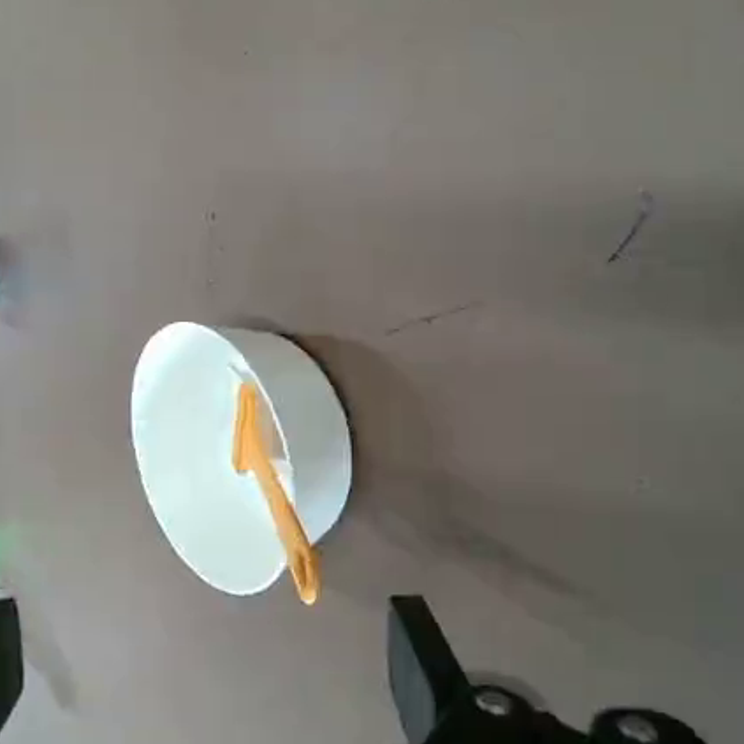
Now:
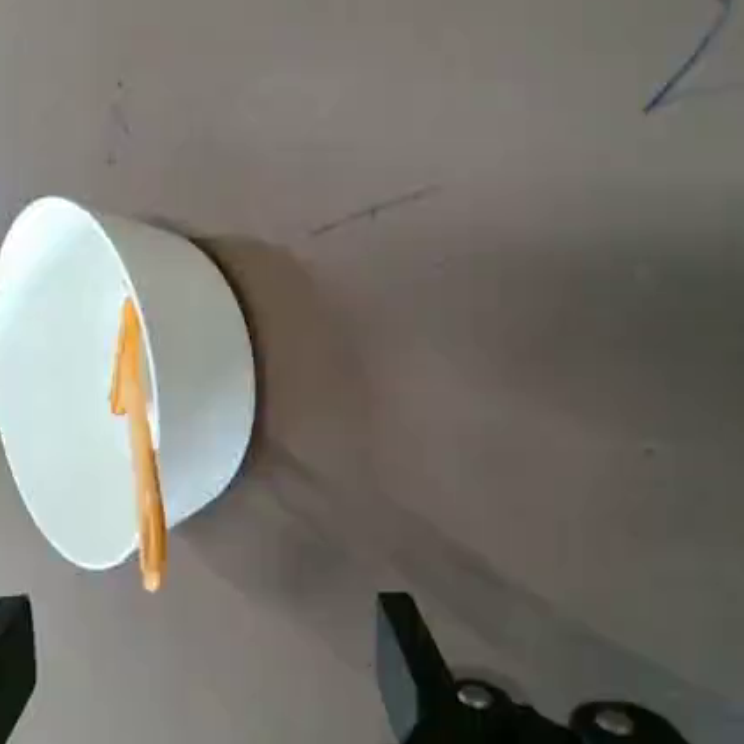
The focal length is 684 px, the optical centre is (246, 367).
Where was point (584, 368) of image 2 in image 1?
[591, 427]
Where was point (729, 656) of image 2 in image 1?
[707, 613]
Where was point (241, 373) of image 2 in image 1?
[341, 438]
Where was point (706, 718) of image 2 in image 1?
[699, 656]
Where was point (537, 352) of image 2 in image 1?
[558, 417]
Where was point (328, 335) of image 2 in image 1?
[404, 406]
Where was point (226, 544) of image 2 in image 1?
[335, 566]
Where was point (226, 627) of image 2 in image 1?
[341, 631]
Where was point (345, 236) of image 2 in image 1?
[411, 336]
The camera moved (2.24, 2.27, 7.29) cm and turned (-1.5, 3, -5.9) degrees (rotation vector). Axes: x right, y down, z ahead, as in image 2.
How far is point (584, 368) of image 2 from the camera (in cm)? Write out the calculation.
Match in image 1: (591, 427)
Lens distortion: small
Corrected for the turn = (591, 427) rotated by (1.5, -3, 5.9) degrees = (540, 440)
Shift in y = 440 − 368 = 72 px
Pixels from centre = 440 − 367 = 73 px
Depth = (focal length × move down − pixels from centre × move ahead) / shift = (684 × 2.27 − 73 × 7.29) / 72 = (1552.68 − 532.17) / 72 = 1020.51 / 72 = 14.2 cm
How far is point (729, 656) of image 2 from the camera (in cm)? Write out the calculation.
Match in image 1: (707, 613)
Lens distortion: small
Corrected for the turn = (707, 613) rotated by (1.5, -3, 5.9) degrees = (627, 628)
Shift in x = 627 − 729 = -102 px
Pixels from centre = 627 − 246 = 381 px
Depth = (focal length × move right − pixels from centre × move ahead) / shift = (684 × 2.24 − 381 × 7.29) / (-102) = (1532.16 − 2777.49) / (-102) = -1245.33 / (-102) = 12.2 cm
